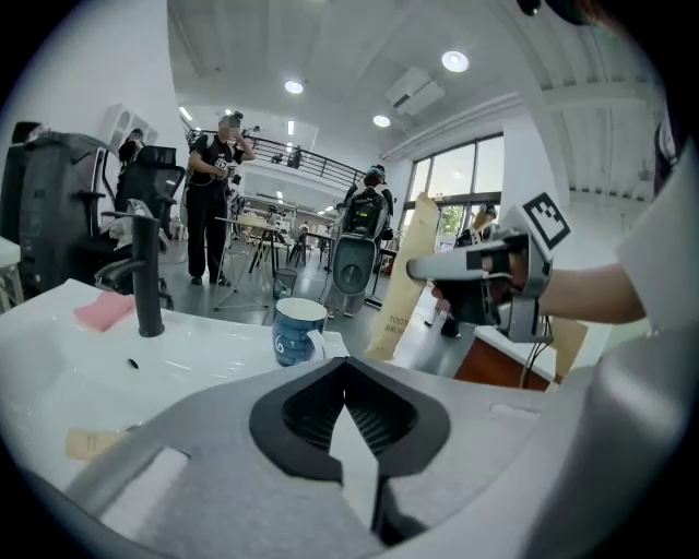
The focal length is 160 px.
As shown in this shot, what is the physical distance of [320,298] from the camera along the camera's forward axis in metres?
1.90

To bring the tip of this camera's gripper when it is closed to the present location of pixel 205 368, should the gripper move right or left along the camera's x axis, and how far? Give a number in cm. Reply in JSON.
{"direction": "left", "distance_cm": 19.3}

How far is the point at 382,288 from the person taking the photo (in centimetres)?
322.3

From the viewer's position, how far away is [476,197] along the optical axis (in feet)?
9.96

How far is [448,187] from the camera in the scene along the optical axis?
385.0cm

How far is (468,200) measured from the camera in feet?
10.67

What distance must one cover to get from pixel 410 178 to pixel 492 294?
663.4cm

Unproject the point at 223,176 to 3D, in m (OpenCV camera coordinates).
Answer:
(-0.999, -0.818, 1.011)

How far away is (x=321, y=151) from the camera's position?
497.9 centimetres

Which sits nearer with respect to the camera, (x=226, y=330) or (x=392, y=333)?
(x=392, y=333)

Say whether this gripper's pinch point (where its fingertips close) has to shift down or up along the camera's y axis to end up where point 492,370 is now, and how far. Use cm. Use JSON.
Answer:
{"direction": "down", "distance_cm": 35.4}

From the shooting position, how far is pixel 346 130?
4.74 meters

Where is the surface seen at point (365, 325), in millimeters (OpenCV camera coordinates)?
(164, 457, 1529)

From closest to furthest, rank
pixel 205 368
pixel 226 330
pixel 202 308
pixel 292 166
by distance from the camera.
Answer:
pixel 205 368
pixel 226 330
pixel 202 308
pixel 292 166

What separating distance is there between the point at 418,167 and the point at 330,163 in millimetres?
3170

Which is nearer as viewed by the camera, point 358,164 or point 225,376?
point 225,376

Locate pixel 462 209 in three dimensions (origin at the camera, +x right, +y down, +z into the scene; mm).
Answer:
(2838, -1715, 3443)

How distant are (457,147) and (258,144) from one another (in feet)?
20.46

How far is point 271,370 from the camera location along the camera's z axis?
201mm

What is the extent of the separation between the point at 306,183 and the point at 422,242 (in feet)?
19.61

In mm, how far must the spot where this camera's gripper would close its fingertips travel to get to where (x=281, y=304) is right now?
145

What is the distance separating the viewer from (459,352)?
1432 mm

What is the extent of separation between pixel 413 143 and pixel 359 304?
18.676 ft

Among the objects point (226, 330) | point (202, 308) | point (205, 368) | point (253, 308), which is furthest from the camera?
point (253, 308)

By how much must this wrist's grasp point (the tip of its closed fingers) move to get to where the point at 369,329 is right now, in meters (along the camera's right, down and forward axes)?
(0.192, 0.423, 1.377)

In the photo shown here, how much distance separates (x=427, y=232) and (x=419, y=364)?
49.97 inches

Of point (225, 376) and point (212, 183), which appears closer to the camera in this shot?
point (225, 376)
